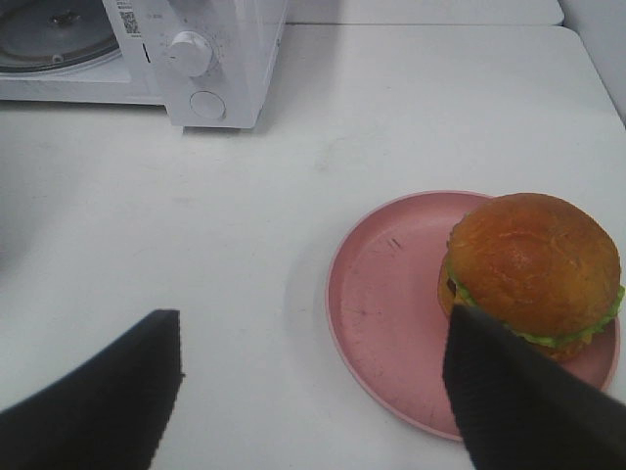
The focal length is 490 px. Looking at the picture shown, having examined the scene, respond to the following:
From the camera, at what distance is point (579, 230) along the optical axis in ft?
0.994

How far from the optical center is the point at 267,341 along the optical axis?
15.11 inches

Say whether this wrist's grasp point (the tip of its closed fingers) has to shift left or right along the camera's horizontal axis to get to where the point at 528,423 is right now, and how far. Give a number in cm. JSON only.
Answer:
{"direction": "right", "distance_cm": 3.5}

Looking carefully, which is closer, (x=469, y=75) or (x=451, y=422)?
(x=451, y=422)

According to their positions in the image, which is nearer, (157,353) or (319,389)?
(157,353)

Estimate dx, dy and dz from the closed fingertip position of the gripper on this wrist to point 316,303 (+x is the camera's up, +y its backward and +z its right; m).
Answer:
(-0.040, -0.283, 0.002)

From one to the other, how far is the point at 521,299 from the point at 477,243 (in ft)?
0.144

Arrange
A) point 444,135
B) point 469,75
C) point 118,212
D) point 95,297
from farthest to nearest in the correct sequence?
point 469,75 → point 444,135 → point 118,212 → point 95,297

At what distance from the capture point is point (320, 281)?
1.367 ft

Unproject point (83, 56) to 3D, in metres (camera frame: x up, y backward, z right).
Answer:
(0.176, -0.542, -0.253)

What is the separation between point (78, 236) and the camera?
45.9 centimetres

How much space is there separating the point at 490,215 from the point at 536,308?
0.217 ft

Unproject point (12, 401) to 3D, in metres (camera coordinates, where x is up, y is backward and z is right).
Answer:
(-0.136, -0.362, -0.222)

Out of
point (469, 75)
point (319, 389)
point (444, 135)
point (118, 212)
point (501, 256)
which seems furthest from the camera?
point (469, 75)

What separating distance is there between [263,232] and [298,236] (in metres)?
0.033

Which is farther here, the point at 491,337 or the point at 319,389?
the point at 319,389

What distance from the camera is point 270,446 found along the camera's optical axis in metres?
0.335

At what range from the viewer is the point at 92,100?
0.534 m

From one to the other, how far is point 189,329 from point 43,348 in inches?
4.48

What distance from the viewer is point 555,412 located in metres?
0.074

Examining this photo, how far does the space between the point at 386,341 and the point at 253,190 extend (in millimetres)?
202

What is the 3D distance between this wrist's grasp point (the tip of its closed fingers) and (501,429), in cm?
4.6

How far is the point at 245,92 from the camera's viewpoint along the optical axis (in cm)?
48.7

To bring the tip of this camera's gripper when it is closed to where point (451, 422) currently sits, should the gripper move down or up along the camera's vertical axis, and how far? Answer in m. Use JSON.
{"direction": "down", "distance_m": 0.109}

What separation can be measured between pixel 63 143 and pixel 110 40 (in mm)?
129

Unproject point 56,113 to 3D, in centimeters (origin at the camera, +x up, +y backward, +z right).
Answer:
(12.1, -57.5, -30.1)

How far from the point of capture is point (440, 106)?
558mm
